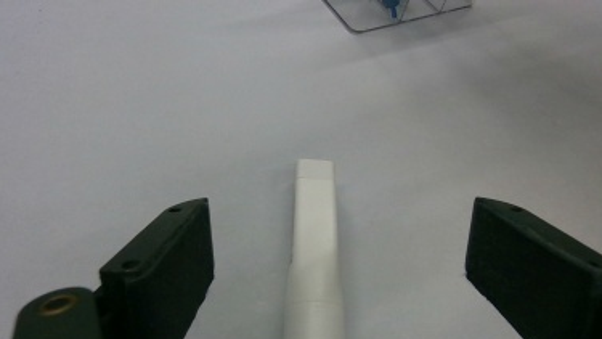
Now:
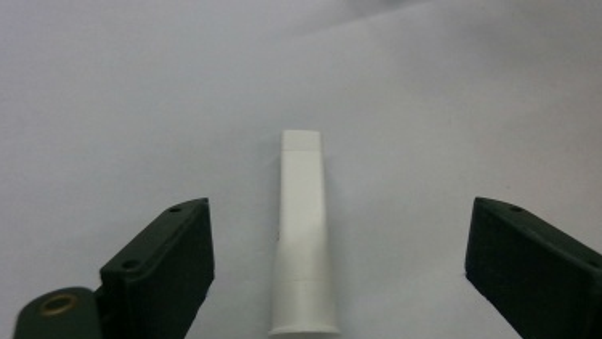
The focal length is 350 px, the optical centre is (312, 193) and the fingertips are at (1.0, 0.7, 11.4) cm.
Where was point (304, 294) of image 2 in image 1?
[315, 315]
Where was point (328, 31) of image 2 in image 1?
[341, 68]
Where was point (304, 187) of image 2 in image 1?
[317, 212]
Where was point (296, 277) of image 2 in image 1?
[307, 298]
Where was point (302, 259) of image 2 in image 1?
[314, 281]
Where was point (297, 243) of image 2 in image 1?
[310, 266]
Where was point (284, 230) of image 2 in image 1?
[297, 253]
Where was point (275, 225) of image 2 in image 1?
[288, 249]
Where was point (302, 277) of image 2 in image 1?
[314, 298]
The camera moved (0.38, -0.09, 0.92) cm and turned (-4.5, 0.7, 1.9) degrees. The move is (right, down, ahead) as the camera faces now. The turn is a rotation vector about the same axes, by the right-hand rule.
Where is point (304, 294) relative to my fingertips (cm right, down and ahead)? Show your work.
Match in image 1: (315, 315)
Lens distortion: small
Without the rotation = (315, 315) rotated by (4.5, -0.7, -1.9) degrees = (314, 285)
Parallax in x = 314 - 304 = 10 px
Pixels from centre = 314 - 312 = 2 px
Depth = (focal length · move right - pixels from centre · move ahead) / parallax = (350 · 0.38 - 2 · 0.92) / 10 = (133 - 1.84) / 10 = 131.16 / 10 = 13.1 cm
Right of the camera = (x - centre x) · depth / focal length = (304 - 312) · 13.1 / 350 = -0.3 cm
Down from the camera = (y - centre y) · depth / focal length = (294 - 193) · 13.1 / 350 = 3.8 cm
From the fingertips = (right, down, depth) - fingertips = (-0.3, 3.8, 13.1) - (1.0, 0.7, 11.4) = (-1.3, 3.1, 1.7) cm
Between the fingers? no
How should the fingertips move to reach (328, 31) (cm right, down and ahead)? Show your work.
Match in image 1: (341, 68)
Lens distortion: small
Without the rotation = (341, 68) rotated by (4.5, -0.7, -1.9) degrees = (333, 35)
Parallax in x = 333 - 328 = 5 px, too small to triangulate
Estimated depth ≈ 22.4 cm
Right of the camera = (x - centre x) · depth / focal length = (328 - 312) · 22.4 / 350 = 1.0 cm
Down from the camera = (y - centre y) · depth / focal length = (31 - 193) · 22.4 / 350 = -10.4 cm
From the fingertips = (right, down, depth) - fingertips = (1.0, -10.4, 22.4) - (1.0, 0.7, 11.4) = (0.0, -11.1, 11.0) cm
Between the fingers? no
